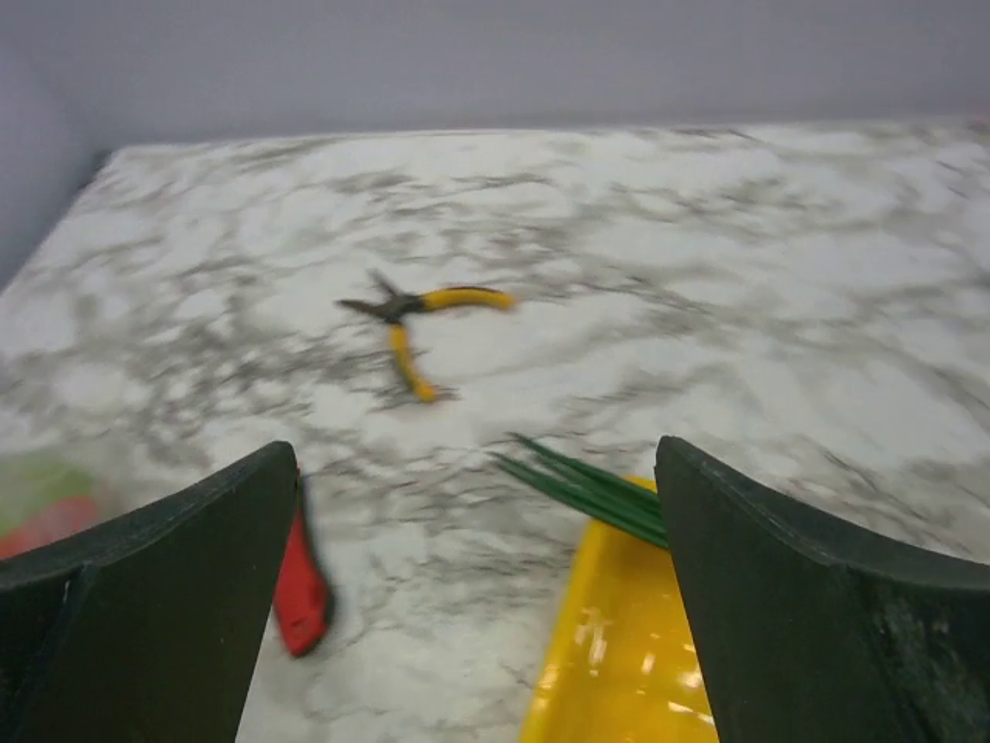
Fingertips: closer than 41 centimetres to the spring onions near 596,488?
Yes.
